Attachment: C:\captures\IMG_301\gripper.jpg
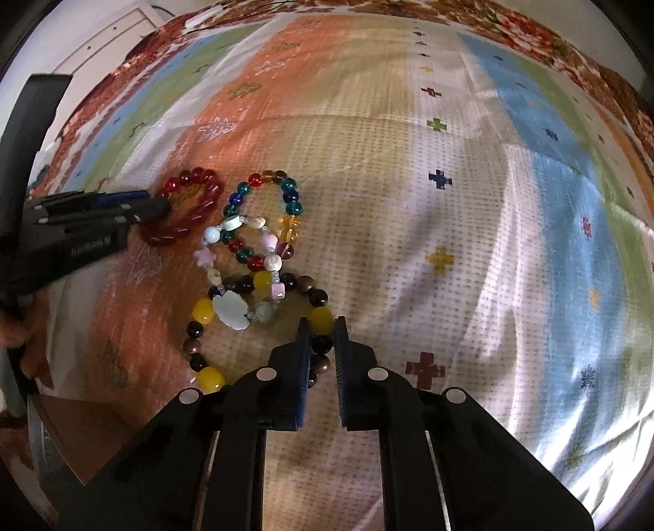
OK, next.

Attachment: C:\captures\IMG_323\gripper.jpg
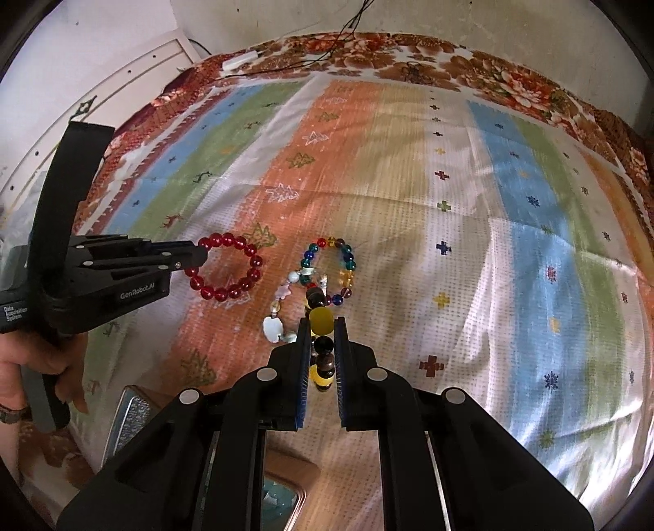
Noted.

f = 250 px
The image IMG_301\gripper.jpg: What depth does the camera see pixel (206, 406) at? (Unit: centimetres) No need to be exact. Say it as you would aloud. Six centimetres.
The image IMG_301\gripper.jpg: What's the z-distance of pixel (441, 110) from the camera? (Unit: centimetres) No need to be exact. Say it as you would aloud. Seventeen centimetres.
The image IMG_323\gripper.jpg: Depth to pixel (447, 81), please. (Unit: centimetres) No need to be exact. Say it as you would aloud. Forty-seven centimetres.
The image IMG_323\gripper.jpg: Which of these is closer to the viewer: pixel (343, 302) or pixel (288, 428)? Pixel (288, 428).
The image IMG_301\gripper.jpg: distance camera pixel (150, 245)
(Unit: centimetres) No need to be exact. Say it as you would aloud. Fifteen centimetres.
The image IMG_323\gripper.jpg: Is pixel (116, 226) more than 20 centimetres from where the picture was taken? Yes.
